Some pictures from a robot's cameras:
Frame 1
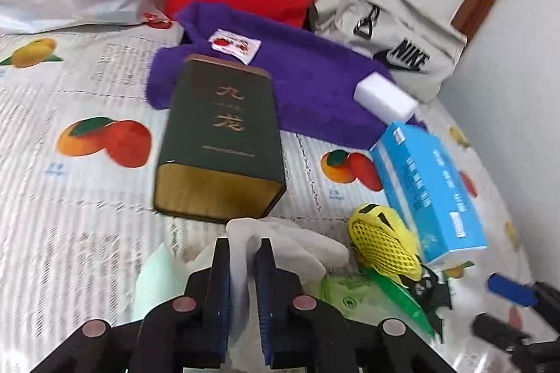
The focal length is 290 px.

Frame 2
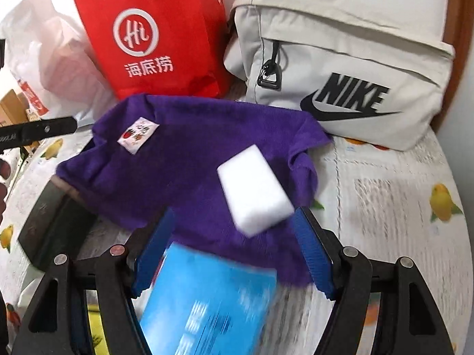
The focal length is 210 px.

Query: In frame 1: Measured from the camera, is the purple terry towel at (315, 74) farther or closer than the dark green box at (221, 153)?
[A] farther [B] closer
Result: [A]
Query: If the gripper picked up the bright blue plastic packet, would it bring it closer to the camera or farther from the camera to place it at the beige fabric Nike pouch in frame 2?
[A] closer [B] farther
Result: [B]
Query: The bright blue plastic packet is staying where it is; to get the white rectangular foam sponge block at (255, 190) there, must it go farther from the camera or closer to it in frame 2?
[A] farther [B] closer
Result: [B]
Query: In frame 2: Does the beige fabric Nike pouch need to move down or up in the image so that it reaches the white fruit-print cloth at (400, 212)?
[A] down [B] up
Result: [A]
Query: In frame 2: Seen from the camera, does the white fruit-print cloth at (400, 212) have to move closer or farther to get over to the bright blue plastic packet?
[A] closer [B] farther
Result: [A]
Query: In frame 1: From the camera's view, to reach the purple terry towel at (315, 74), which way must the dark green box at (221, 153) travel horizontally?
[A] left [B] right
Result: [B]
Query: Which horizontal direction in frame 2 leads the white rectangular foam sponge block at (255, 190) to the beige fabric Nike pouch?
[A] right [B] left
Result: [A]
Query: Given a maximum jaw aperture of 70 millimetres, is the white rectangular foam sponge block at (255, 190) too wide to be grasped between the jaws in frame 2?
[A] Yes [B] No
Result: [B]
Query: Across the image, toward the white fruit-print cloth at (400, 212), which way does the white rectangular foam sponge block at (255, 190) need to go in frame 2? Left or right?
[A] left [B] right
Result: [B]
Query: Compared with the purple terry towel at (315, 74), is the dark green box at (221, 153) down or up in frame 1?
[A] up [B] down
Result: [B]
